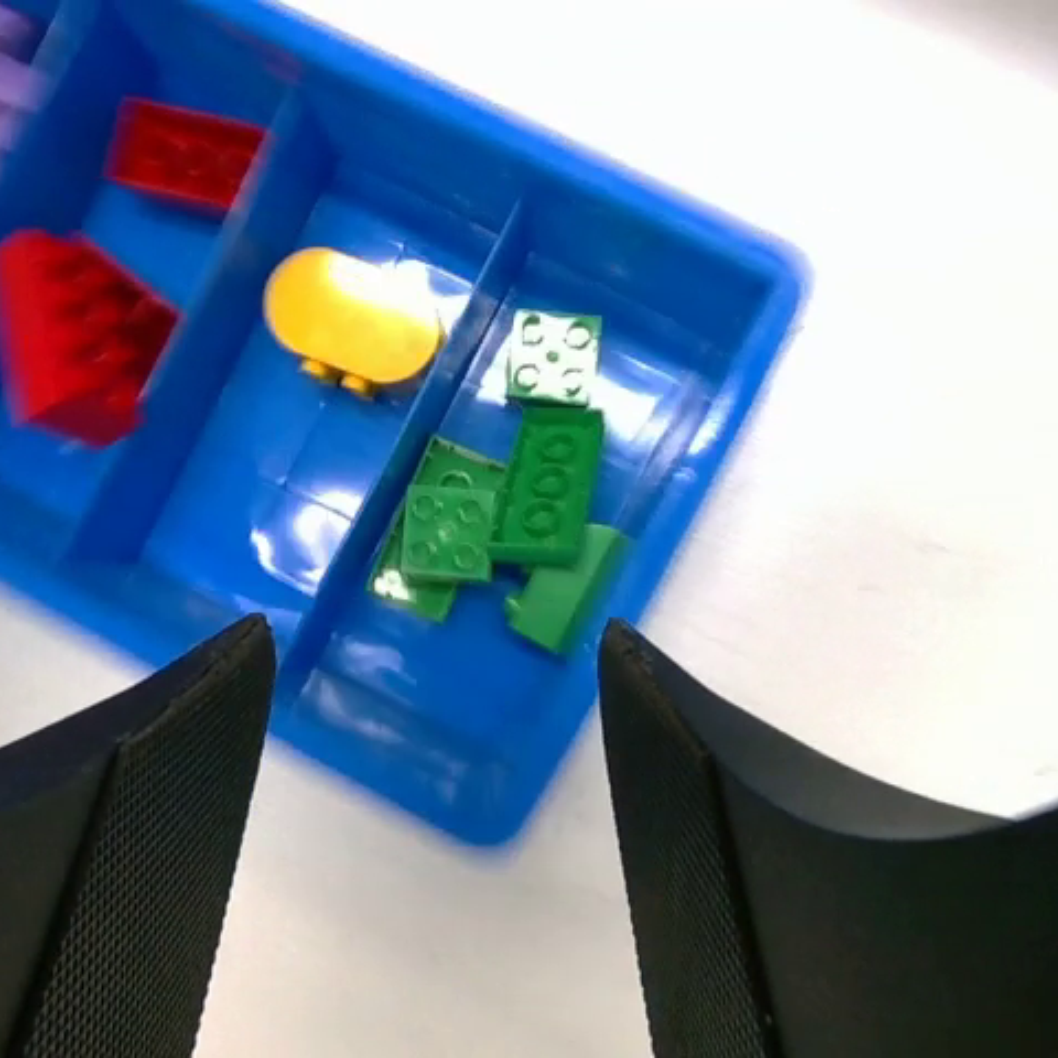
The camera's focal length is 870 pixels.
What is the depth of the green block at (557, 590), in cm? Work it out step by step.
Actual size ≈ 4.6 cm
Edges: (530, 637), (597, 525)
Apparent size = √((597 - 530)² + (637 - 525)²) = 131 px
Distance = focal length · actual size / apparent size = 870 · 4.6 / 131 = 30.5 cm
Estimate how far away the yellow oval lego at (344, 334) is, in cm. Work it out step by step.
Actual size ≈ 4.4 cm
Edges: (326, 380), (372, 266)
Apparent size = √((372 - 326)² + (380 - 266)²) = 123 px
Distance = focal length · actual size / apparent size = 870 · 4.4 / 123 = 31.1 cm
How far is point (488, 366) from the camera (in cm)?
33.2
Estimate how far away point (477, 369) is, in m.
0.333
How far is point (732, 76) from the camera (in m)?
0.336
